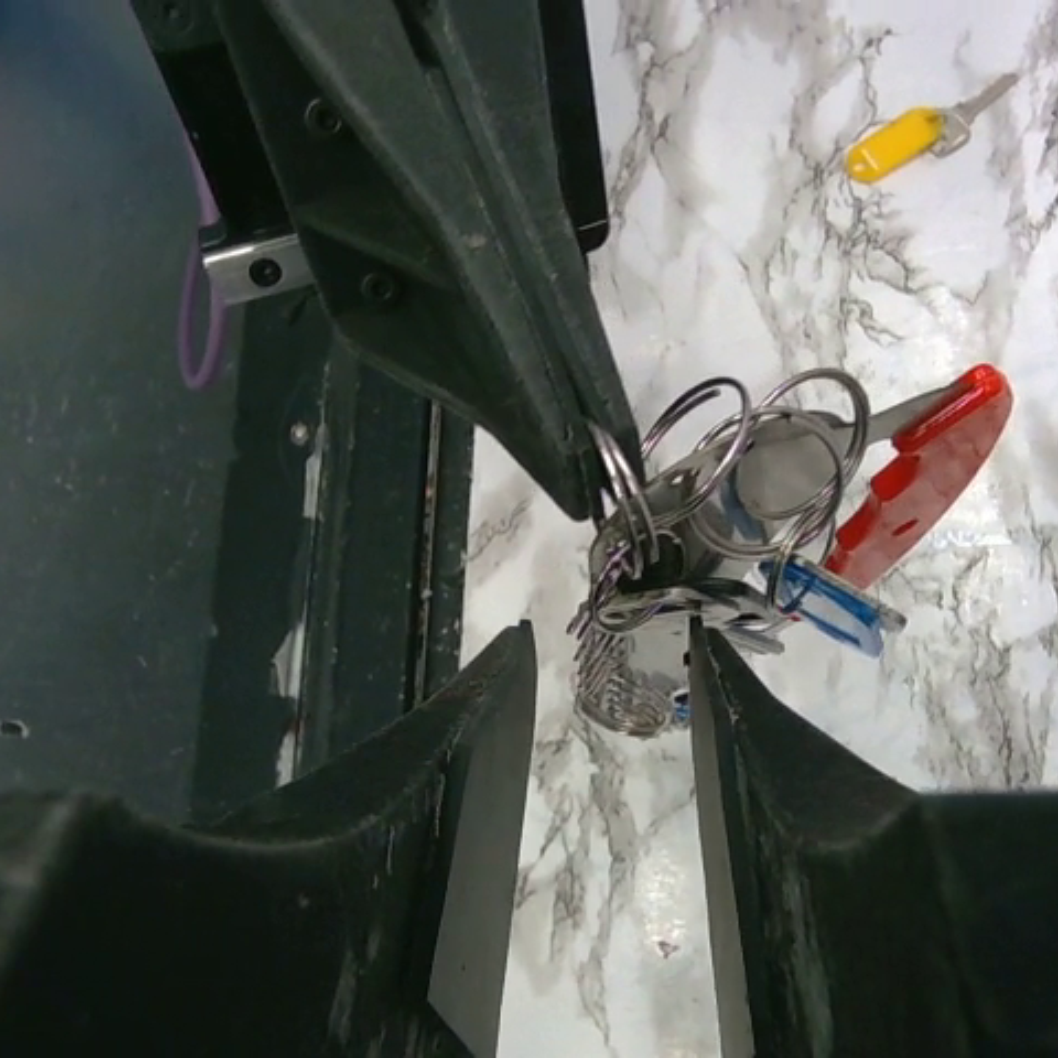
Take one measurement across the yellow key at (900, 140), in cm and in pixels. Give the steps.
Real span ~ 5.0 cm
Edges: (850, 171), (942, 115)
Apparent span = sqrt((942 - 850)**2 + (171 - 115)**2) = 108 px
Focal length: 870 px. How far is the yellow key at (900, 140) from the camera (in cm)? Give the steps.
Depth = focal length * real span / apparent span = 870 * 5.0 / 108 = 40.3 cm
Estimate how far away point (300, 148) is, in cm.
14.1
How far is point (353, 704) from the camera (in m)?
0.441
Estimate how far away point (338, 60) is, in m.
0.112
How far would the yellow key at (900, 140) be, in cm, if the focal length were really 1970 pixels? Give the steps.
Depth = focal length * real span / apparent span = 1970 * 5.0 / 108 = 91.2 cm
